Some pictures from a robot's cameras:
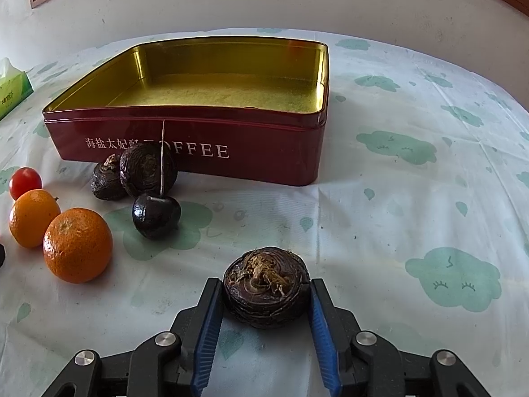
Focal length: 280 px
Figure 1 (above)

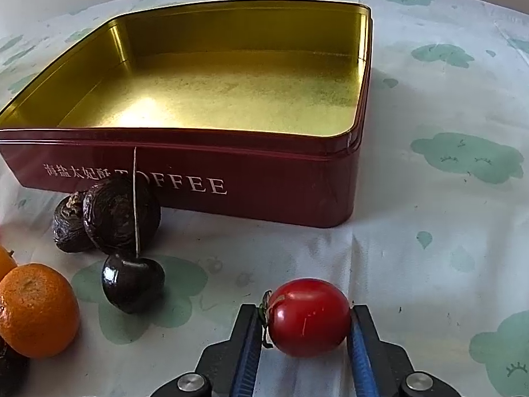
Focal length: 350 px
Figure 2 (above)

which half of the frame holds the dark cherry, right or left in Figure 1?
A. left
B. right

A

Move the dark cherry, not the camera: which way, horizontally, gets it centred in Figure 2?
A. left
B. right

B

